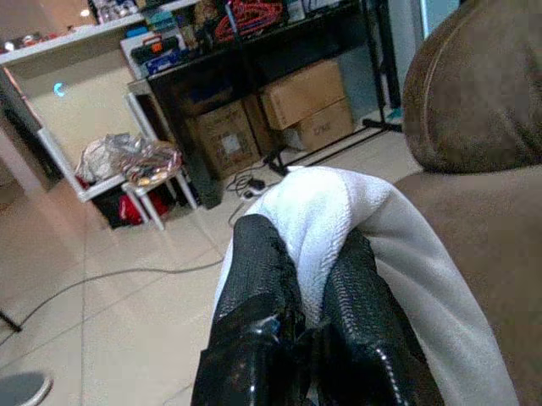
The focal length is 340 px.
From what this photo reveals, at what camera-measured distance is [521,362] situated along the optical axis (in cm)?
29.1

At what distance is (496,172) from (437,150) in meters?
0.100

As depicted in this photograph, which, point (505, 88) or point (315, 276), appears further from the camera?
point (505, 88)

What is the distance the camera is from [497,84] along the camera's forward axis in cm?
54.8

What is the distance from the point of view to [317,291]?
6.6 cm

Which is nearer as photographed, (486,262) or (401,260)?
(401,260)

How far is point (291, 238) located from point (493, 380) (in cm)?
8.2

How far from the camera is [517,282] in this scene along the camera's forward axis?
0.350 meters

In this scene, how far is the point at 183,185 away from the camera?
177.6 centimetres

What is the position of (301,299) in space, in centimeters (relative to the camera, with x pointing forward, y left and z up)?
(6.6, -0.5, -1.9)

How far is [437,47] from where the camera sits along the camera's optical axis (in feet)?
1.900

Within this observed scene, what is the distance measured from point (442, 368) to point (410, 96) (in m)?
0.606

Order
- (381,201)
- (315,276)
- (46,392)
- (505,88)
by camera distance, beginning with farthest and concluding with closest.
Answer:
(46,392), (505,88), (381,201), (315,276)

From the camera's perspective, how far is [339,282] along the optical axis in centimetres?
6.2

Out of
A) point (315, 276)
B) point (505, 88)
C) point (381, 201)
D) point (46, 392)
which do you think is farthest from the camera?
point (46, 392)

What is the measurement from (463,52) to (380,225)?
0.596 metres

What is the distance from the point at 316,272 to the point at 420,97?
0.618m

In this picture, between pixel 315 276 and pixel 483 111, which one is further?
pixel 483 111

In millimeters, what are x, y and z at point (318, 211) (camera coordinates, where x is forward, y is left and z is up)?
(71, -9, -3)

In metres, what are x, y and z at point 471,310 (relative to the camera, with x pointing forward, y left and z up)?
(0.099, -0.058, -0.032)

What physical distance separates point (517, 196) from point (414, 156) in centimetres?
21.3

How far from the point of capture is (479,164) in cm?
59.3

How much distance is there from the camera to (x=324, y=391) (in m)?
0.063
